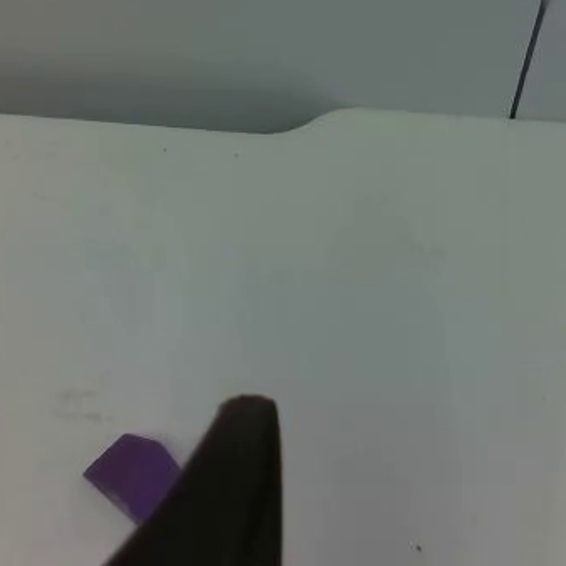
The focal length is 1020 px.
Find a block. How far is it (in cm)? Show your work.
Pixel: (133, 474)
Edges: (111, 500), (161, 443)
Span in pixels = √((161 - 111)² + (500 - 443)²) = 76 px
Real span ≈ 3.5 cm
Distance from the camera = focal length · real span / span in pixels = 1020 · 3.5 / 76 = 47.0 cm
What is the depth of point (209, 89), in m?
0.677
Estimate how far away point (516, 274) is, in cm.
60.2
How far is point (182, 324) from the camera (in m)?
0.571
